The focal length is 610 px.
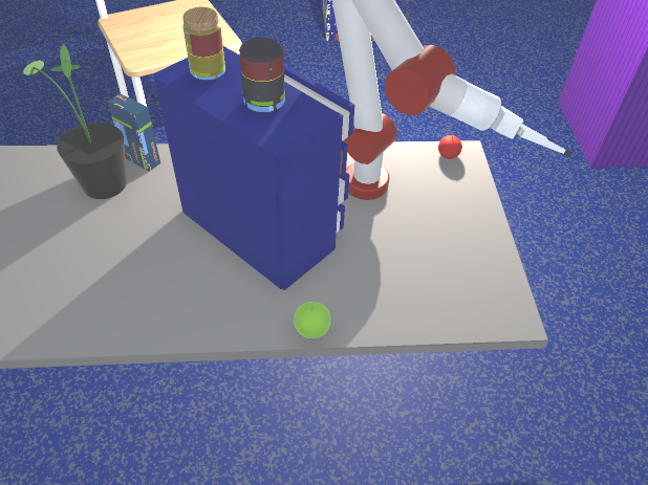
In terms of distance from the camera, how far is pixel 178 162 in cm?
130.1

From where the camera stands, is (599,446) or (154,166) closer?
(154,166)

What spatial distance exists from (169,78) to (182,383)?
102.8cm

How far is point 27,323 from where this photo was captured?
122.8 centimetres

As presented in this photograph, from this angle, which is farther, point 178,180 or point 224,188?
point 178,180

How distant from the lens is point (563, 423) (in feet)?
5.91

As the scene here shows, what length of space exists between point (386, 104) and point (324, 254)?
164.5 cm

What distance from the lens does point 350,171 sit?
149.8cm

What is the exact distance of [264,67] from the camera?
3.358 ft

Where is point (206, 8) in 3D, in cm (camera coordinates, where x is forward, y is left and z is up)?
(110.3, 21.1, 41.8)

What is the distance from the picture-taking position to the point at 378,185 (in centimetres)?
146.6

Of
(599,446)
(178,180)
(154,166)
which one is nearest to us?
(178,180)

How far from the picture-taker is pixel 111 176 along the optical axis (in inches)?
55.65

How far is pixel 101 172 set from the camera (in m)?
1.38

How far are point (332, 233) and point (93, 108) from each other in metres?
1.85

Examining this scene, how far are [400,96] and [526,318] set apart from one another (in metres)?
0.56

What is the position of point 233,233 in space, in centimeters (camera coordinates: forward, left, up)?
(130.7, 19.3, 2.0)
